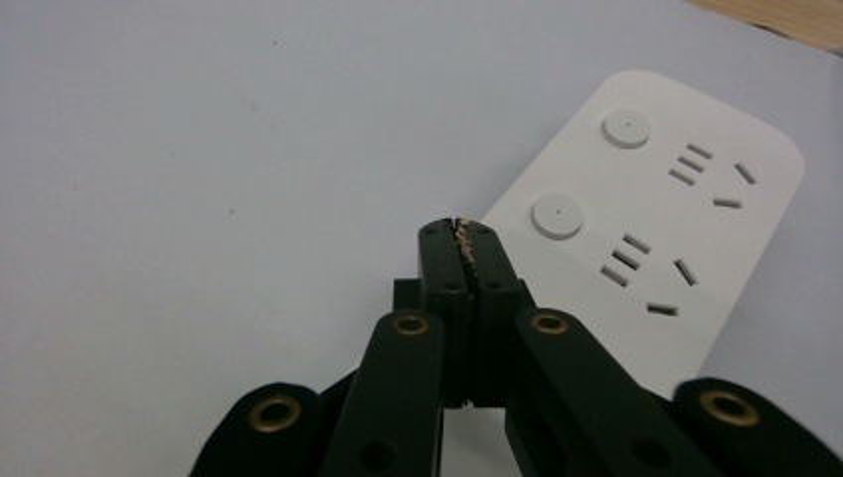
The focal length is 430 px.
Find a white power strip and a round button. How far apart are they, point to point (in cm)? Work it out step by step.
White power strip: pixel (633, 219), depth ≈ 12.7 cm
Round button: pixel (625, 124), depth ≈ 14.2 cm
Difference in the image plane ≈ 3.2 cm
Depth difference = 14.2 − 12.7 = 1.5 cm
Straight-line distance = √(difference in the image plane² + depth difference²) = √(3.2² + 1.5²) = 3.5 cm
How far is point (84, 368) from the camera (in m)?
0.141
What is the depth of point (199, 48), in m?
0.219
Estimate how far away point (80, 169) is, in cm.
18.3
